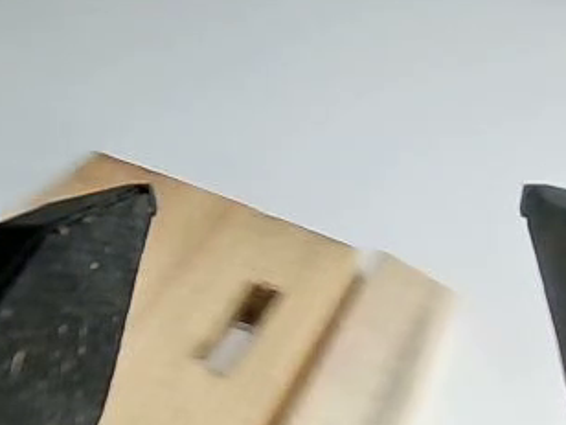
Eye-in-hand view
Prompt: Along the viewing direction, how far away is point (245, 260)? Measure in mm.
Response: 198mm

Prompt: Which is the closer of the two, point (239, 394) or point (65, 295)?
Response: Point (65, 295)

Prompt: How far away from the viewer does point (287, 273) sit? Measure in mm.
Response: 194mm

Prompt: Assess if point (24, 413) is at a larger distance from the camera than point (282, 289). Answer yes or no.
Response: No

Prompt: How far is point (561, 203) from me, looking through this camera? Measure in mm.
Response: 83mm

